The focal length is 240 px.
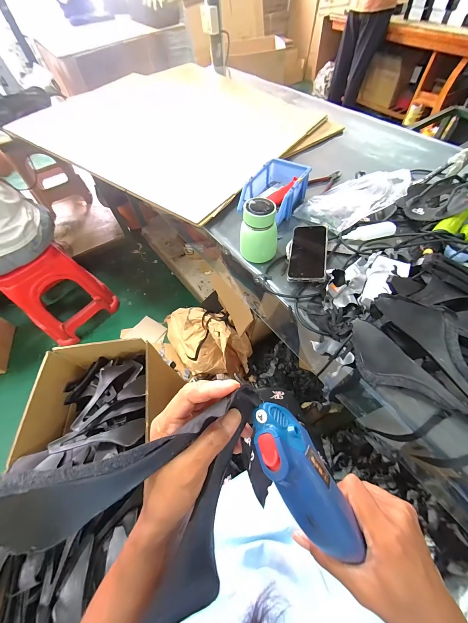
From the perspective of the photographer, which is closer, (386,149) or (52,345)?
(386,149)

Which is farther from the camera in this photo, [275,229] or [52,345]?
[52,345]

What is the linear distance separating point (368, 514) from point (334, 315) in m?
0.33

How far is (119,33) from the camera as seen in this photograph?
4.912ft

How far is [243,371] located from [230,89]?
1445 mm

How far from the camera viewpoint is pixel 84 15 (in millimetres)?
1422

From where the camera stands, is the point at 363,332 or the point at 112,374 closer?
the point at 363,332

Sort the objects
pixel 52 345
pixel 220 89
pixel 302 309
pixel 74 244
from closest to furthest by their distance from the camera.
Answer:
pixel 302 309 < pixel 220 89 < pixel 52 345 < pixel 74 244

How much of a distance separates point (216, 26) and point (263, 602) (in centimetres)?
200.2

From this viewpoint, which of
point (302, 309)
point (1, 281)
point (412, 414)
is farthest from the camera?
point (1, 281)

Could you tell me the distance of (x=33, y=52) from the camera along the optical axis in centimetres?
135.4

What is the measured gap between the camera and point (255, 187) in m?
0.65

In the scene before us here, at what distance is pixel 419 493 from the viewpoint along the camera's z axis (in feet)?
2.76

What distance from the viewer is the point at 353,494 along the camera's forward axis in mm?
204

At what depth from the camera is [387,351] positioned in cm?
40.6

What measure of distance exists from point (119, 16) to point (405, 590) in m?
2.50

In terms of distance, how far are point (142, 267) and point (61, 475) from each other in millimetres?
1767

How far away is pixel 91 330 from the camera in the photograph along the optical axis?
1494 mm

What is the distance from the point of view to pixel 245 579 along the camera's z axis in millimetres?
337

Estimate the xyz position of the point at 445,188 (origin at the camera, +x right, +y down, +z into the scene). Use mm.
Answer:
(518, -302, 600)

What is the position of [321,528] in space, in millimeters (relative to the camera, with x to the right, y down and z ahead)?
(65, 161, 181)

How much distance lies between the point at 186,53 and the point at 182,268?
1.59m

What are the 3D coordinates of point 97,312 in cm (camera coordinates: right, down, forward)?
(-82.1, 0.4, 147.3)
